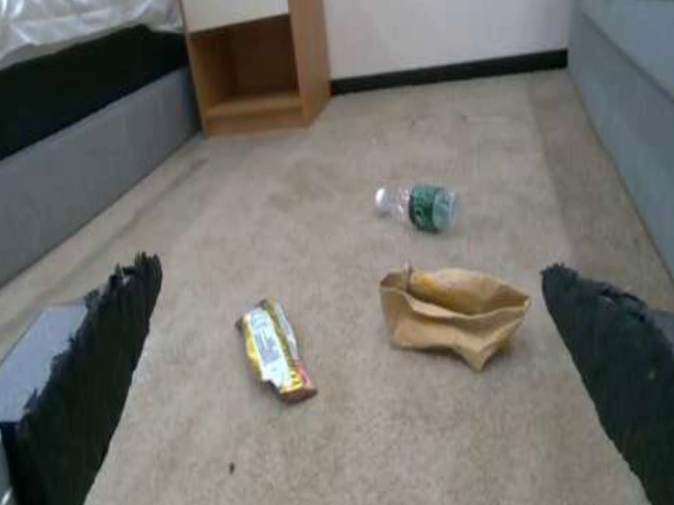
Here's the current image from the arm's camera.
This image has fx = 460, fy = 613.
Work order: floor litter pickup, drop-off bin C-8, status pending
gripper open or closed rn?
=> The gripper is open.
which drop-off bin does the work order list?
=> Bin C-8
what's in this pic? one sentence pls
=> A carpeted bedroom floor with a snack wrapper, a crumpled brown paper bag and a clear plastic bottle lying on it, seen between two dark gripper fingers.
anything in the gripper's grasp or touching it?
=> Nothing
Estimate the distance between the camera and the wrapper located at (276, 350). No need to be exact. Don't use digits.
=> sixty-three centimetres
